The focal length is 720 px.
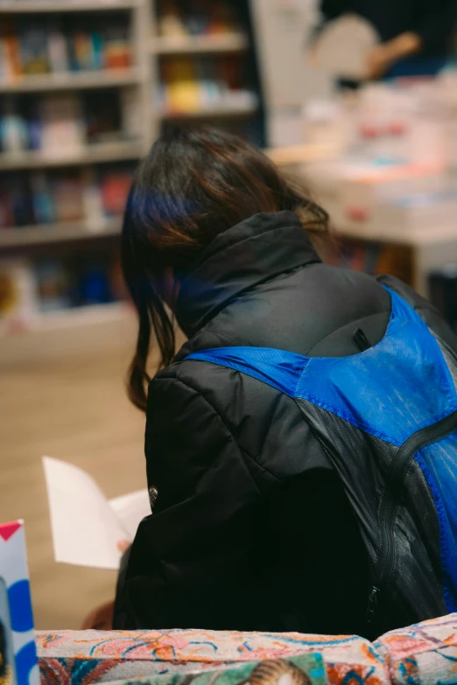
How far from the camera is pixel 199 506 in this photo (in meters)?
0.92

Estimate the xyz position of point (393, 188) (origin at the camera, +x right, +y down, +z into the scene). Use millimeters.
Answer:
(574, -536, 2506)

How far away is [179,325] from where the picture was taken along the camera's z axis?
3.86 feet

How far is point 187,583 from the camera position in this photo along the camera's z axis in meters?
0.96

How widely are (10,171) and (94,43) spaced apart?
0.83m

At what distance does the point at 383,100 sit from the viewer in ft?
8.44

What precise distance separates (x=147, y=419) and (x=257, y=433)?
164mm

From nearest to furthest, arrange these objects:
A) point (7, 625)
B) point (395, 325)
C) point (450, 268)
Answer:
point (7, 625)
point (395, 325)
point (450, 268)

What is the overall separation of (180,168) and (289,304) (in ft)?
0.93

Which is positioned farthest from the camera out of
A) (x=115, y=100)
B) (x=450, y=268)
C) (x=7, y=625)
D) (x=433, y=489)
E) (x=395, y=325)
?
(x=115, y=100)

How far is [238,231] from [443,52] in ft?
8.61

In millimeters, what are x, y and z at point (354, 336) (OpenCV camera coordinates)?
(178, -9, 1020)

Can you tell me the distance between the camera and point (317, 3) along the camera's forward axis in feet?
15.5

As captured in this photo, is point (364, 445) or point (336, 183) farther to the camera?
point (336, 183)

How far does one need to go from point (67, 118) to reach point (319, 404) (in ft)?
11.3

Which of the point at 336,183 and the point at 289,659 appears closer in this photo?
the point at 289,659

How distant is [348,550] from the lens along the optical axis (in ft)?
3.18

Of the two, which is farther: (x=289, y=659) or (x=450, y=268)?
(x=450, y=268)

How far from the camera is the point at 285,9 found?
15.6ft

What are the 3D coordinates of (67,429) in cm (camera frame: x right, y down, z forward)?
(-71, 38, 317)

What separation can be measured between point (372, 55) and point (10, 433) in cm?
223

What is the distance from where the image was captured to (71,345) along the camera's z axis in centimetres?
409

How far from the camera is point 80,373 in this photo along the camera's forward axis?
3.81 meters
